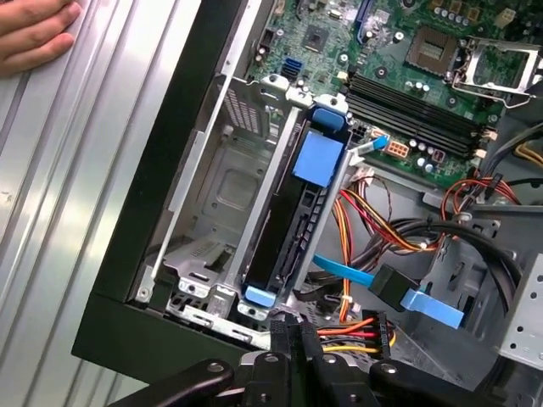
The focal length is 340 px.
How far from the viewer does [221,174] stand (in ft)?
1.12

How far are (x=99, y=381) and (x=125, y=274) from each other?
261mm

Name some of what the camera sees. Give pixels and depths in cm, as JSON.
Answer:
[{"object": "blue-railed grey metal disk", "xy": [292, 223], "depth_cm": 19.1}]

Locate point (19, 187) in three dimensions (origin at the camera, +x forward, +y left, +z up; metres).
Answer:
(0.347, 0.261, 0.023)

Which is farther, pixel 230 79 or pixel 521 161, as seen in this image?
pixel 521 161

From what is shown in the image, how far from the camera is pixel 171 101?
0.17 metres

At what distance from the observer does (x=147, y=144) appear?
170 mm

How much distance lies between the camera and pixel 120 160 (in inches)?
13.65

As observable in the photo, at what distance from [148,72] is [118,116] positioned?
55 millimetres

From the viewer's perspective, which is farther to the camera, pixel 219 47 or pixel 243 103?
pixel 243 103

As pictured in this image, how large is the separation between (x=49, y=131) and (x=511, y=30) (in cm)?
47.4

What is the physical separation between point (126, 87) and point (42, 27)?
0.283 ft

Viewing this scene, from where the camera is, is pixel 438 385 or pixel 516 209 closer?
pixel 438 385

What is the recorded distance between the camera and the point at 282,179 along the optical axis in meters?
0.19

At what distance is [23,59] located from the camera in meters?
0.32

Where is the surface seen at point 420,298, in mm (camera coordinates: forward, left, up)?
(138, -62, -37)

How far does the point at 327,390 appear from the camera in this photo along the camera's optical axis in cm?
9.4

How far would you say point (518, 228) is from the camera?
9.87 inches
